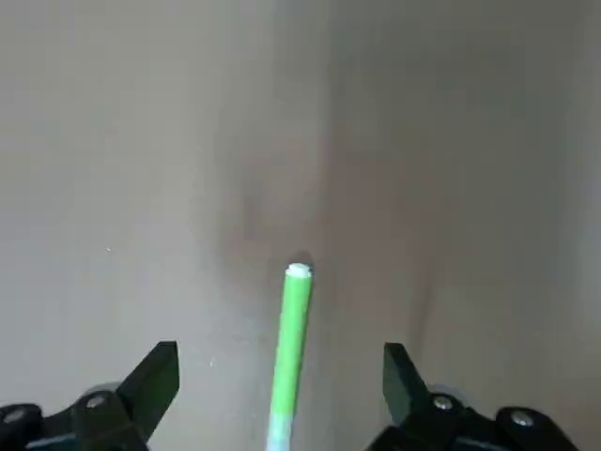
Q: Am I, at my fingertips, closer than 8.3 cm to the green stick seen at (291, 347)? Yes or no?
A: Yes.
